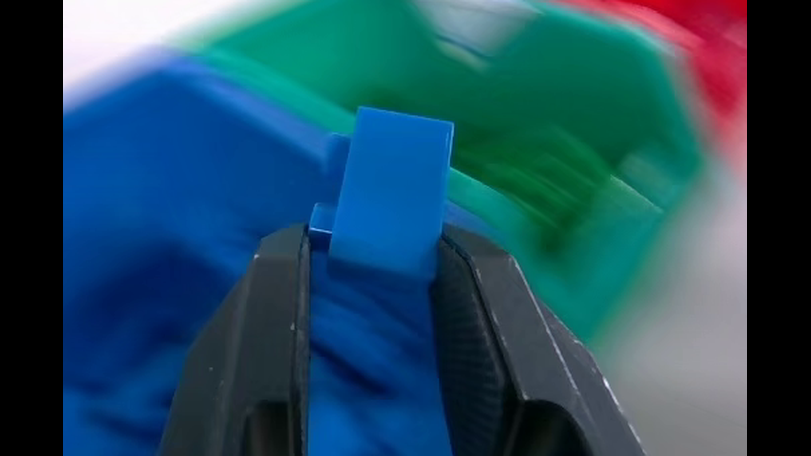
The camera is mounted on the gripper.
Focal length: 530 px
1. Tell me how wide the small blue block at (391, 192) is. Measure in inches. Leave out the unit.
0.7
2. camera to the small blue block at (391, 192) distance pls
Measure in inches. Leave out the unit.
3.6
